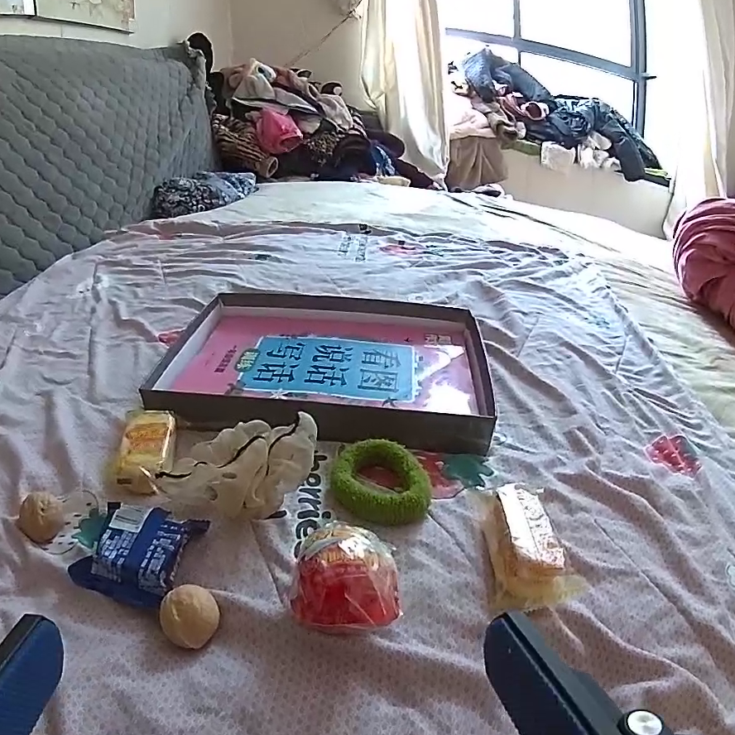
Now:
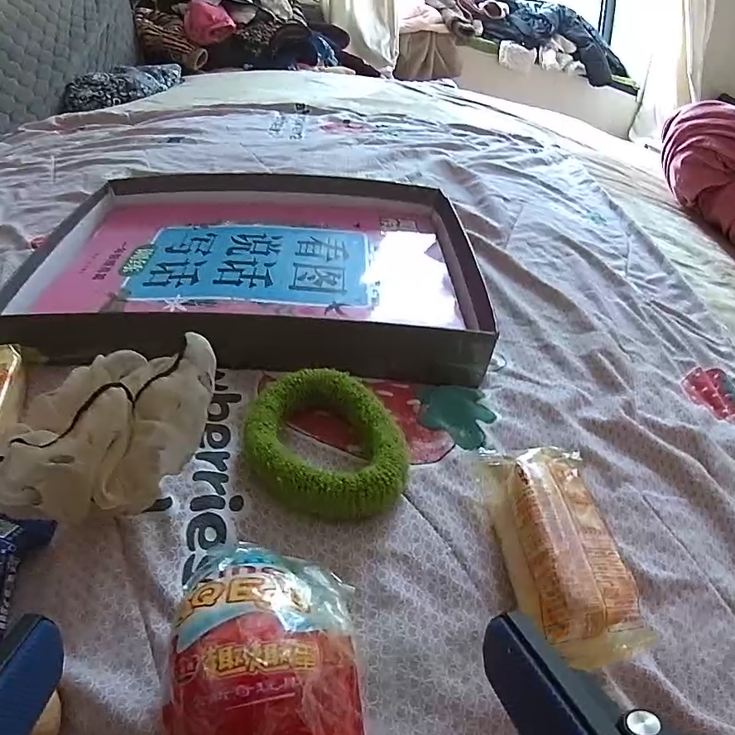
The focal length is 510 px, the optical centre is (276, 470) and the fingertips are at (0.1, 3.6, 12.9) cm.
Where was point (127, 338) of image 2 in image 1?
[250, 414]
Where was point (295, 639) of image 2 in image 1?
[365, 552]
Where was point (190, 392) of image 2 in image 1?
[305, 444]
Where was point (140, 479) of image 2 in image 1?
[271, 495]
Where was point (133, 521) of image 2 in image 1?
[261, 522]
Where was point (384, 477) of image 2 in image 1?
[415, 497]
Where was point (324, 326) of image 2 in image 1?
[382, 413]
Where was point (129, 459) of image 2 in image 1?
[267, 481]
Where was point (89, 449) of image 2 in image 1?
[244, 472]
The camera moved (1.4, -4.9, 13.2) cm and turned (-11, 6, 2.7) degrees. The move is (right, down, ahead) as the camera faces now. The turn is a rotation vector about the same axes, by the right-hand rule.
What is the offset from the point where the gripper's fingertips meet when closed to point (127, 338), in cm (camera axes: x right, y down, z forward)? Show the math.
In image 1: (250, 414)
Lens distortion: too large to triangulate
Estimated depth ≈ 26.6 cm
Right of the camera ≈ -8.2 cm
Down from the camera ≈ -7.3 cm
Offset = (right, down, depth) - fingertips = (-8.2, -7.3, 26.6) - (0.1, 3.6, 12.9) = (-8.3, -10.9, 13.7) cm
If I closed now, would that point be between the fingertips? no
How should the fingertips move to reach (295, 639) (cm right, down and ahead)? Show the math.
In image 1: (365, 552)
Lens distortion: small
Corrected for the turn = (365, 552) rotated by (11, -6, -2.7) degrees = (311, 450)
Shift in y = 450 - 639 = -189 px
Pixels from centre = 450 - 470 = -20 px
Depth = (focal length × move down - pixels from centre × move ahead) / shift = (510 × (-4.9) - (-20) × 13.2) / (-189) = (-2499 - (-264)) / (-189) = -2235 / (-189) = 11.8 cm
Right of the camera ≈ 0.4 cm
Down from the camera ≈ 4.1 cm
Offset = (right, down, depth) - fingertips = (0.4, 4.1, 11.8) - (0.1, 3.6, 12.9) = (0.3, 0.5, -1.1) cm
If I closed now, would that point be between the fingertips? yes
